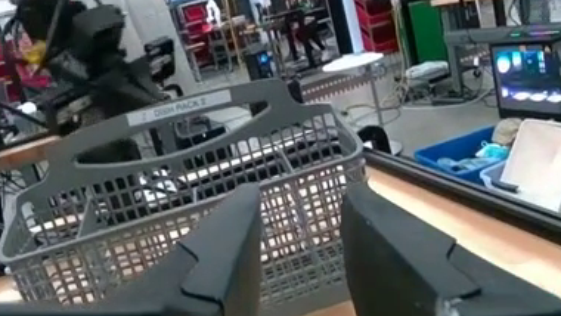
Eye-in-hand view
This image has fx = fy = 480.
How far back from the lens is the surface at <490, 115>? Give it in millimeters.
I'd estimate 3583mm.

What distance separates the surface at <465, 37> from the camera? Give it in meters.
I'd say 3.796m.

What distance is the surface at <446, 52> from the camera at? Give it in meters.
4.290m from the camera.

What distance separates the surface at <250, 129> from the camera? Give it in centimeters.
Looks like 49.8cm.

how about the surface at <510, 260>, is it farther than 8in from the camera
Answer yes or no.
yes

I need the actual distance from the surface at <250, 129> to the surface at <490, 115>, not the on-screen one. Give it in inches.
roughly 136.8in

